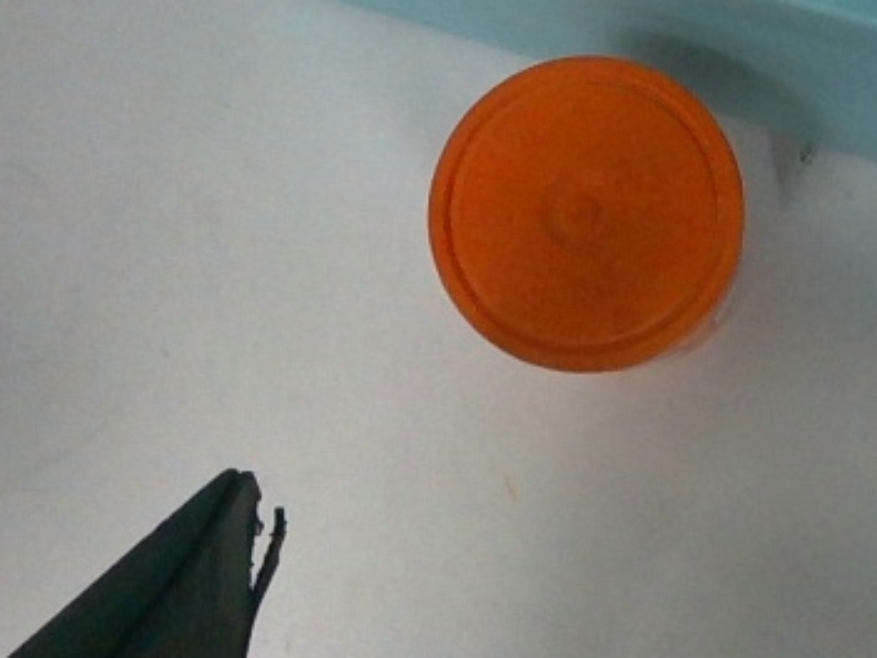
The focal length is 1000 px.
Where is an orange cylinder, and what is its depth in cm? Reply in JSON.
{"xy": [584, 213], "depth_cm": 14.1}
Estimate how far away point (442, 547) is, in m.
0.219
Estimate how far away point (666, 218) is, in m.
0.139
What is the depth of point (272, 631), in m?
0.223
